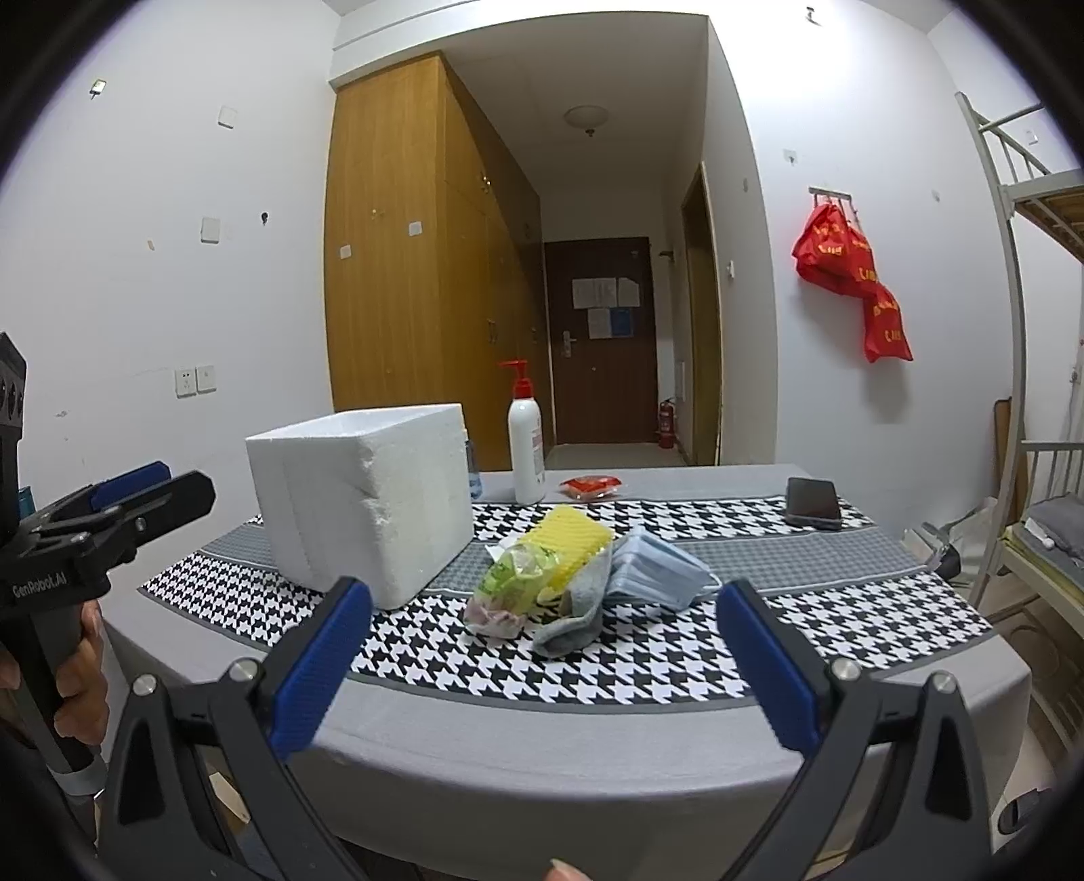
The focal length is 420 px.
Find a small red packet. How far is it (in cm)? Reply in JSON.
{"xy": [589, 487], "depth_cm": 58.0}
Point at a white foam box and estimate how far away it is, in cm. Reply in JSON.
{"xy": [363, 493], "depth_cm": 31.2}
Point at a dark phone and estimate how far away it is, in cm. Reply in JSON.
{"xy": [811, 500], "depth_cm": 47.2}
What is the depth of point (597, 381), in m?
4.036
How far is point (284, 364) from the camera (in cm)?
140.8
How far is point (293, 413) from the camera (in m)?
1.473
